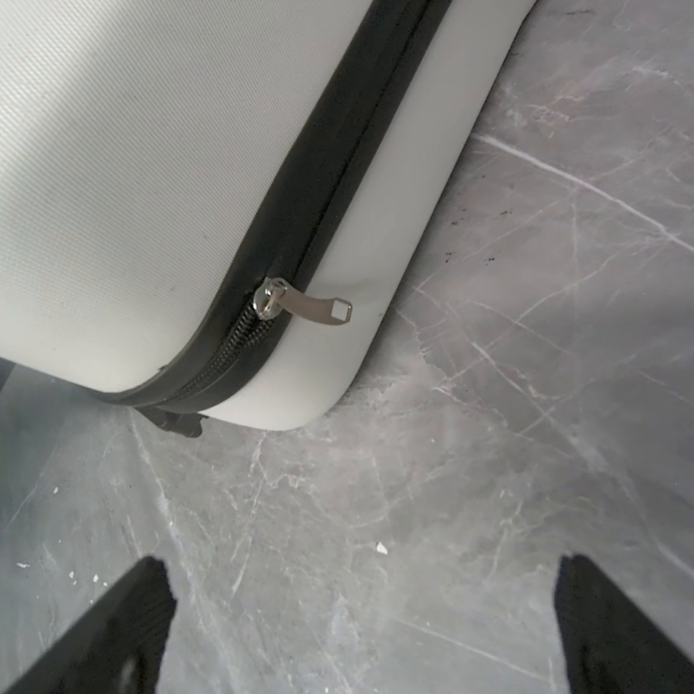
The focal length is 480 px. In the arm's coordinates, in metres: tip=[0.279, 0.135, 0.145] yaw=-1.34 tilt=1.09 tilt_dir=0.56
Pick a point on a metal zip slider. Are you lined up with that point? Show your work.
Metal zip slider: pixel (277, 296)
Going straight down, the gripper lands at: (525, 590)
Offset right in the picture: about -0.043 m
Offset up in the picture: about 0.084 m
Picture right, in the arm's axes = (cos(yaw), sin(yaw)) = (cos(-1.34), sin(-1.34)) = (0.229, -0.973)
Picture up, in the arm's axes = (-sin(yaw), cos(yaw)) = (0.973, 0.229)
Move = offset right * picture right + offset up * picture up = -0.043 * (0.229, -0.973) + 0.084 * (0.973, 0.229) = (0.072, 0.061) m
New position = tip + move = (0.279, 0.135) + (0.072, 0.061) = (0.351, 0.196) m
Length of the move = sqrt(0.072^2 + 0.061^2) = 0.094 m
Lined up (within 0.02 m)? 0.094 >= 0.02, so no
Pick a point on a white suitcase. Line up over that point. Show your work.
White suitcase: pixel (148, 99)
Going straight down, the gripper lands at: (525, 590)
Offset right in the picture: about -0.037 m
Offset up in the picture: about 0.107 m
Picture right, in the arm's axes = (cos(yaw), sin(yaw)) = (cos(-1.34), sin(-1.34)) = (0.229, -0.973)
Picture up, in the arm's axes = (-sin(yaw), cos(yaw)) = (0.973, 0.229)
Move = offset right * picture right + offset up * picture up = -0.037 * (0.229, -0.973) + 0.107 * (0.973, 0.229) = (0.096, 0.061) m
New position = tip + move = (0.279, 0.135) + (0.096, 0.061) = (0.375, 0.196) m
Length of the move = sqrt(0.096^2 + 0.061^2) = 0.114 m
Lined up already (within 0.02 m)? 0.114 >= 0.02, so no
